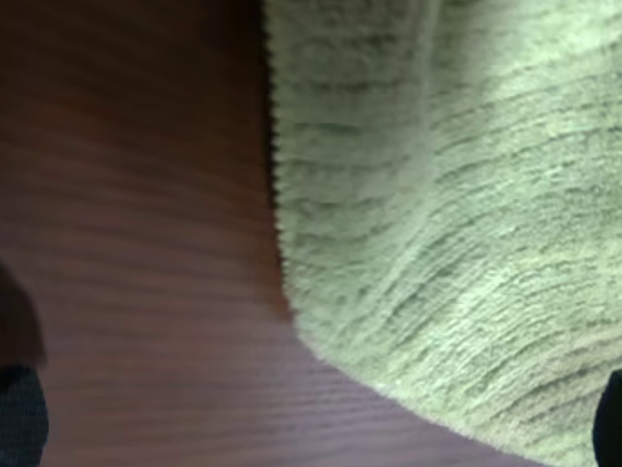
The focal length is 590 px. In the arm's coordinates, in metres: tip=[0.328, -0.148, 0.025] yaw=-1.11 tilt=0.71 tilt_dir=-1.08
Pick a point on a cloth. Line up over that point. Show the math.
Cloth: at (581, 134)
Spot straight below the gripper: (192, 293)
Offset right in the picture ≈ 0.099 m
Offset up in the picture ≈ 0.020 m
Picture right, in the arm's axes = (cos(yaw), sin(yaw)) = (cos(-1.11), sin(-1.11)) = (0.445, -0.896)
Picture up, in the arm's axes = (-sin(yaw), cos(yaw)) = (0.896, 0.445)
Move = offset right · picture right + offset up · picture up = 0.099 · (0.445, -0.896) + 0.020 · (0.896, 0.445) = (0.062, -0.080) m
New position = tip + move = (0.328, -0.148) + (0.062, -0.080) = (0.390, -0.228) m
Distance to move = √(0.062² + (-0.080)²) = 0.101 m
Lined up already (within 0.02 m)? 0.101 ≥ 0.02, so no
